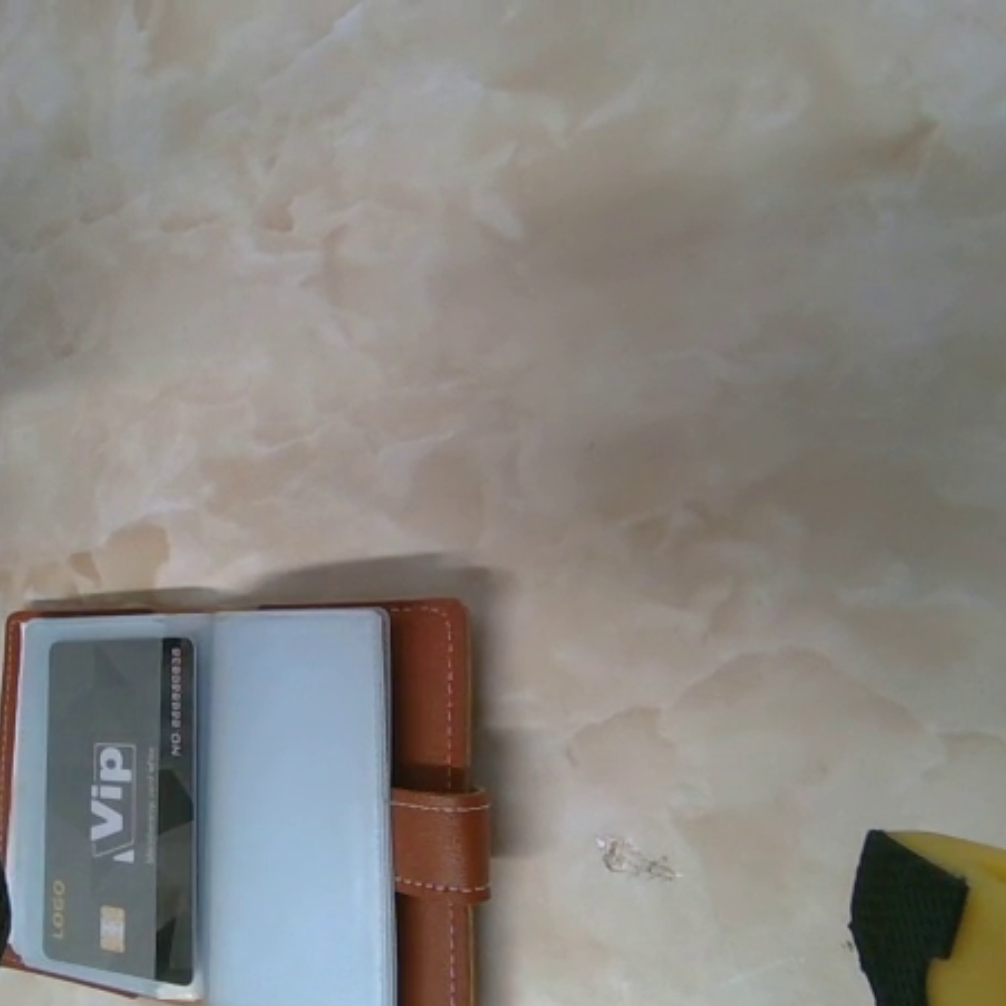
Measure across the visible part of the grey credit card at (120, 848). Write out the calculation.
Physical size ≈ 8.4 cm
Edge pixels: (120, 641), (120, 971)
Size in pixels = 971 - 641 = 330 px
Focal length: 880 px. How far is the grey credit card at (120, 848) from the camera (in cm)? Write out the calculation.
Depth = focal length * physical size / size in pixels = 880 * 8.4 / 330 = 22.4 cm
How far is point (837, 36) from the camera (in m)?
0.18
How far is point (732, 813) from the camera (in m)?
0.17
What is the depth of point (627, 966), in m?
0.18
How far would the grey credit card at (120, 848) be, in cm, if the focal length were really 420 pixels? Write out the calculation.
Depth = focal length * physical size / size in pixels = 420 * 8.4 / 330 = 10.7 cm
